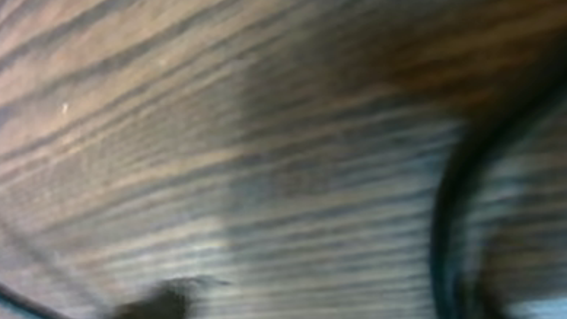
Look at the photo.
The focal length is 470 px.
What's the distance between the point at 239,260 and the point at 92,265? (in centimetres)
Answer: Around 5.5 centimetres.
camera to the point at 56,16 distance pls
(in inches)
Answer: That's 3.9 inches.
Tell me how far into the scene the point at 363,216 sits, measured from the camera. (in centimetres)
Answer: The point at 363,216 sits about 9.5 centimetres away.
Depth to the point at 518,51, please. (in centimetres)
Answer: 6.5 centimetres.
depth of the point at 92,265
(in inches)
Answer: It's about 5.8 inches away.
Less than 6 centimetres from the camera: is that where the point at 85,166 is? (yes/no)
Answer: No
